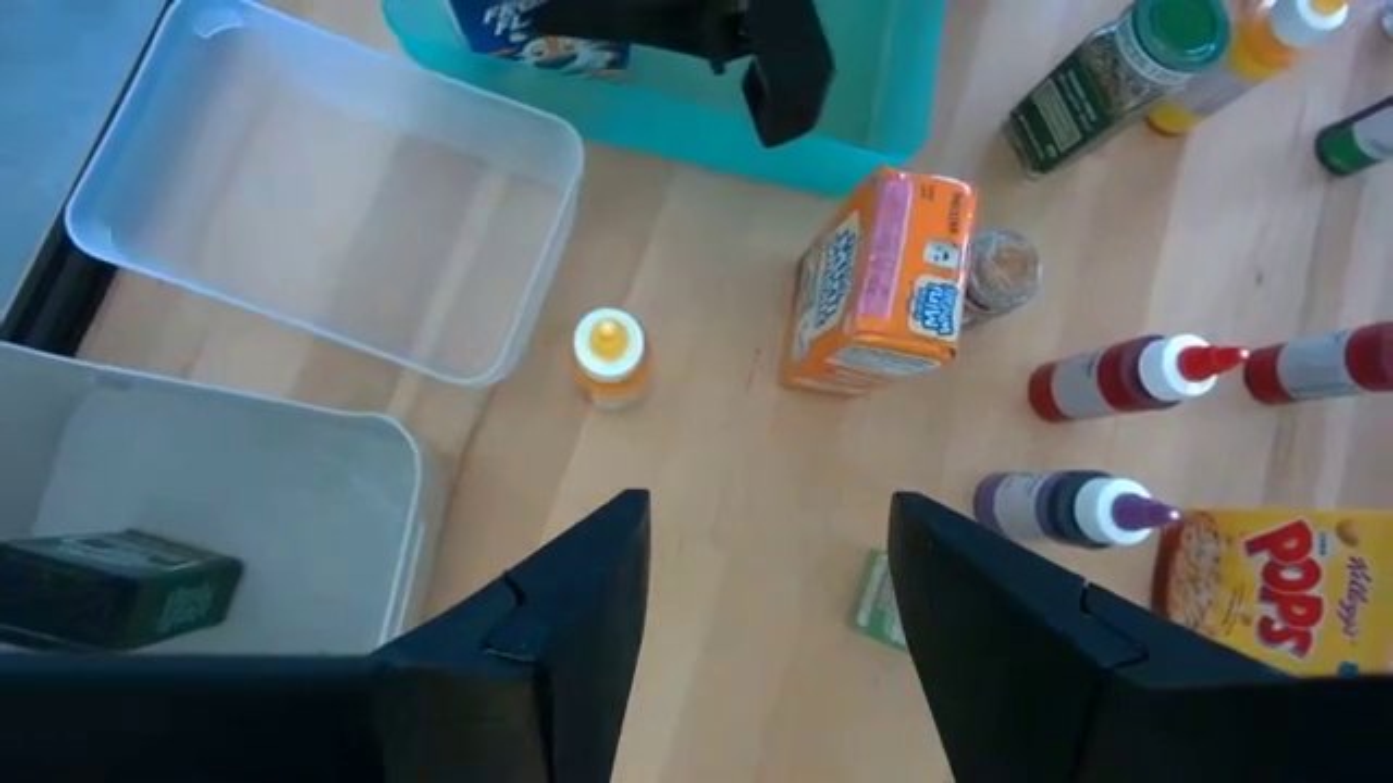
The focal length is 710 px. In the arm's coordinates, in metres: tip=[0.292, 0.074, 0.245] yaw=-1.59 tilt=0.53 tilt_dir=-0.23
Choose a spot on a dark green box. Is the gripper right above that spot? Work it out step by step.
Dark green box: at (103, 590)
Spot straight below the gripper: (664, 521)
Error right in the image ≈ -0.209 m
Error up in the image ≈ -0.025 m
Image right, in the arm's axes = (cos(yaw), sin(yaw)) = (cos(-1.59), sin(-1.59)) = (-0.019, -1.000)
Image up, in the arm's axes = (-sin(yaw), cos(yaw)) = (1.000, -0.019)
Move = error right * image right + error up * image up = -0.209 * (-0.019, -1.000) + (-0.025) * (1.000, -0.019) = (-0.021, 0.209) m
Target = tip + move = (0.292, 0.074) + (-0.021, 0.209) = (0.271, 0.283) m
Length of the move = sqrt((-0.021)^2 + 0.209^2) = 0.210 m
Lined up (within 0.02 m)? 0.210 >= 0.02, so no
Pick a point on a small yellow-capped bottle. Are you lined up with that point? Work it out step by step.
Small yellow-capped bottle: at (606, 346)
Spot straight below the gripper: (664, 521)
Error right in the image ≈ -0.029 m
Error up in the image ≈ 0.065 m
Image right, in the arm's axes = (cos(yaw), sin(yaw)) = (cos(-1.59), sin(-1.59)) = (-0.019, -1.000)
Image up, in the arm's axes = (-sin(yaw), cos(yaw)) = (1.000, -0.019)
Move = error right * image right + error up * image up = -0.029 * (-0.019, -1.000) + 0.065 * (1.000, -0.019) = (0.066, 0.028) m
Target = tip + move = (0.292, 0.074) + (0.066, 0.028) = (0.358, 0.102) m
Length of the move = sqrt(0.066^2 + 0.028^2) = 0.072 m
Lined up (within 0.02 m)? 0.072 >= 0.02, so no
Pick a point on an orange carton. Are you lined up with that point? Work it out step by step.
Orange carton: at (882, 275)
Spot straight below the gripper: (664, 521)
Error right in the image ≈ 0.070 m
Error up in the image ≈ 0.089 m
Image right, in the arm's axes = (cos(yaw), sin(yaw)) = (cos(-1.59), sin(-1.59)) = (-0.019, -1.000)
Image up, in the arm's axes = (-sin(yaw), cos(yaw)) = (1.000, -0.019)
Move = error right * image right + error up * image up = 0.070 * (-0.019, -1.000) + 0.089 * (1.000, -0.019) = (0.088, -0.072) m
Target = tip + move = (0.292, 0.074) + (0.088, -0.072) = (0.380, 0.002) m
Length of the move = sqrt(0.088^2 + (-0.072)^2) = 0.114 m
Lined up (within 0.02 m)? 0.114 >= 0.02, so no
